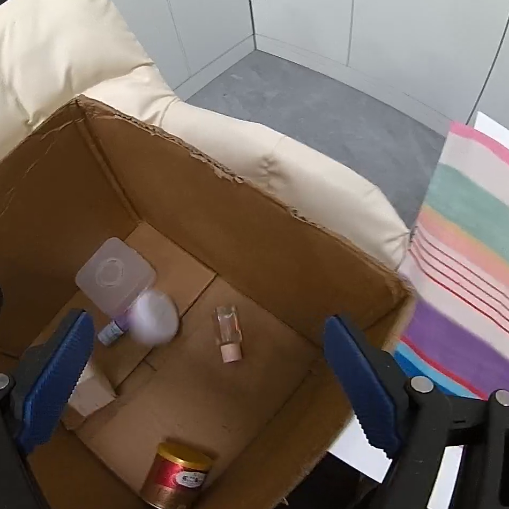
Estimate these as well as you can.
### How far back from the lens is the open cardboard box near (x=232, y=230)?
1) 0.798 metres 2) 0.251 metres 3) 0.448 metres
2

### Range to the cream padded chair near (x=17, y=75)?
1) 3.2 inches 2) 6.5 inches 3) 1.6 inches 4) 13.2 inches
4

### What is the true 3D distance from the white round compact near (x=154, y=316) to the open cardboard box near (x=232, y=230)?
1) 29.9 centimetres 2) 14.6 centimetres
2

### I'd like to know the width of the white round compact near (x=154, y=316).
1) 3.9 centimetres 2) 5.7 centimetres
2

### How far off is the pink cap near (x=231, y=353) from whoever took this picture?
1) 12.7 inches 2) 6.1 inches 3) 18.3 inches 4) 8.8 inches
1

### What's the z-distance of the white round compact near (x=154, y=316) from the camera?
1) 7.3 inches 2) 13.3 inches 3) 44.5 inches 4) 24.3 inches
2

